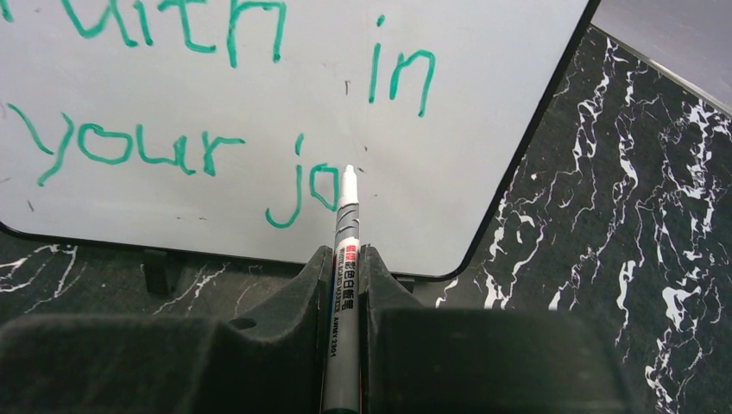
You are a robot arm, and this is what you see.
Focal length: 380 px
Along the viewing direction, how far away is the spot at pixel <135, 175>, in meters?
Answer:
0.204 meters
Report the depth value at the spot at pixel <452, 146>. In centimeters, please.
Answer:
21.0 centimeters
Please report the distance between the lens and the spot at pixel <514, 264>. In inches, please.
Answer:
12.6 inches
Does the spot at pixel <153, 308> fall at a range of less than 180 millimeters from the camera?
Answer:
No
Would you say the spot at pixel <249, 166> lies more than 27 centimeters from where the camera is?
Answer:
No
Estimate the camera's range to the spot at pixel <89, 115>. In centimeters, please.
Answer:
18.3 centimeters
